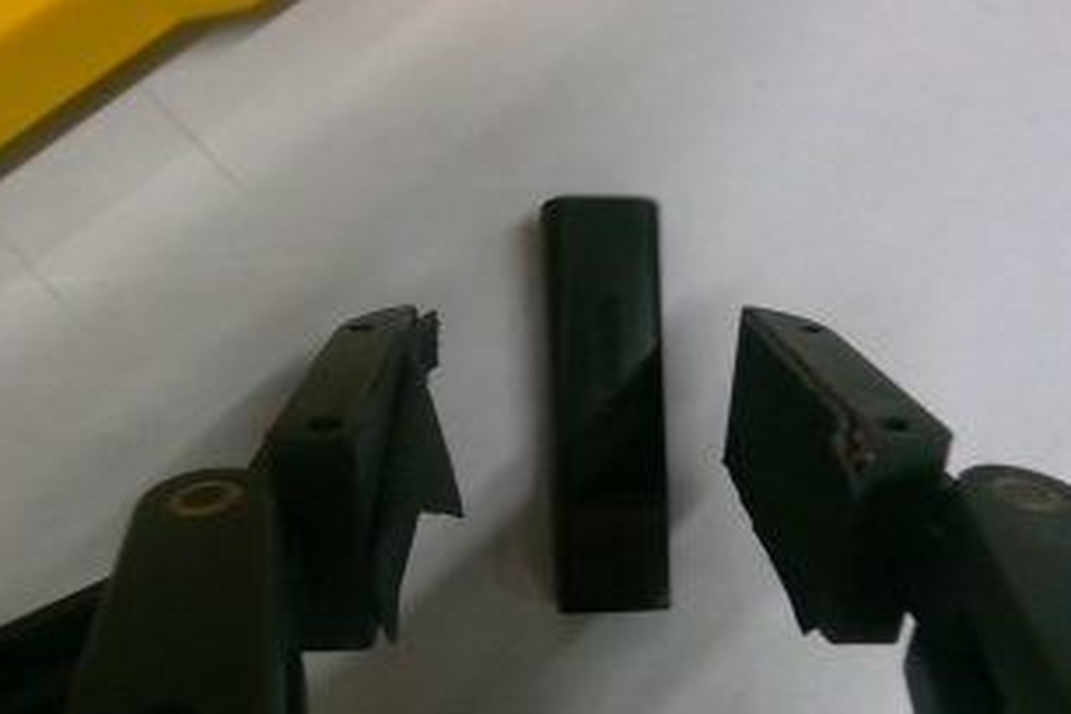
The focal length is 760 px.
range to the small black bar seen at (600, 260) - 11.2 centimetres.
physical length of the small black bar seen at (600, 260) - 6.0 centimetres.
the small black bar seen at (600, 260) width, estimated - 1.6 centimetres.
